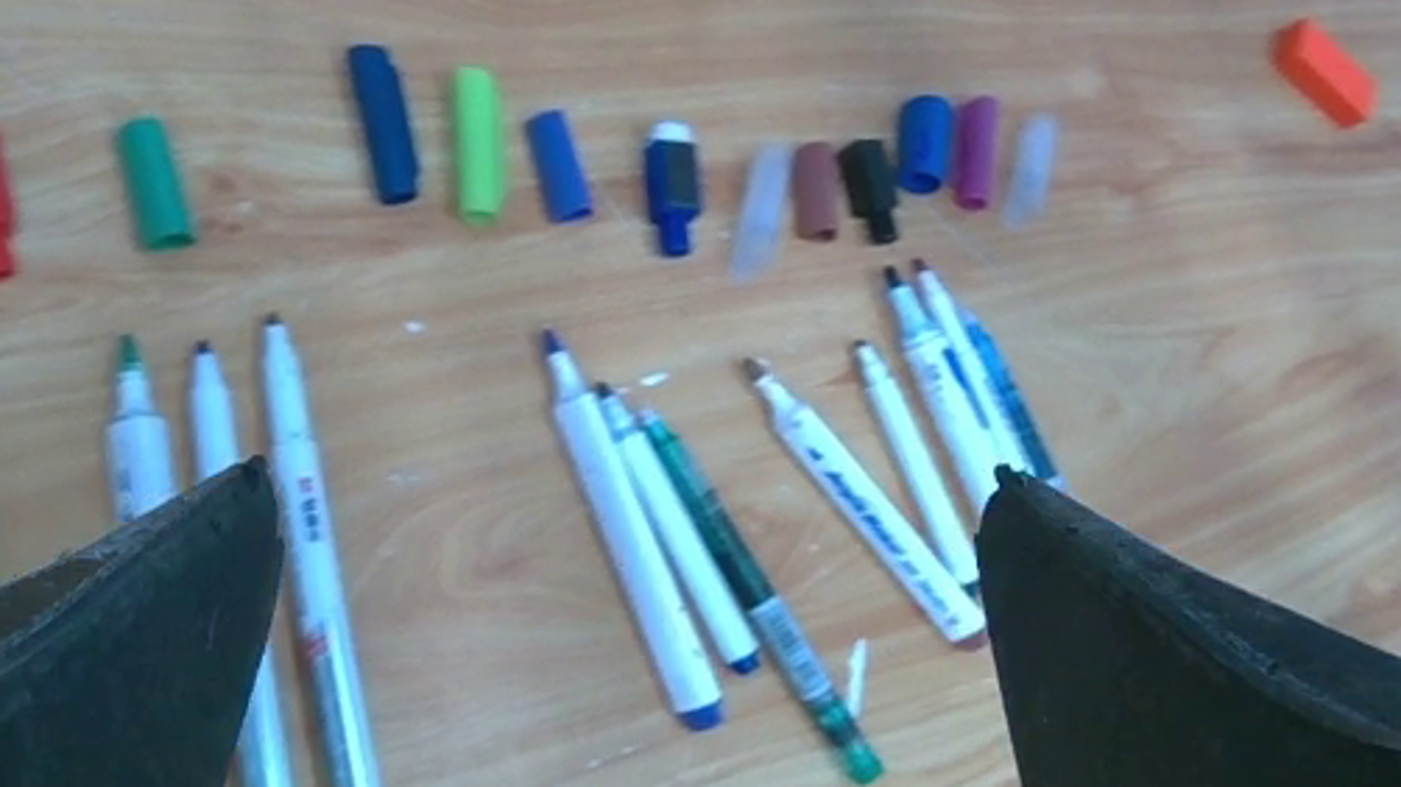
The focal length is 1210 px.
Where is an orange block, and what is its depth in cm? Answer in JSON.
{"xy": [1321, 71], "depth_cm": 53.0}
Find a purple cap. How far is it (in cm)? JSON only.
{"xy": [978, 118], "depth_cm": 42.0}
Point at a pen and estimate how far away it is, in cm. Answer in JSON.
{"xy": [327, 637], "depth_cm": 27.2}
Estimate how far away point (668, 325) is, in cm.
34.9
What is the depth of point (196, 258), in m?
0.29
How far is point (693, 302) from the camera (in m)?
0.35
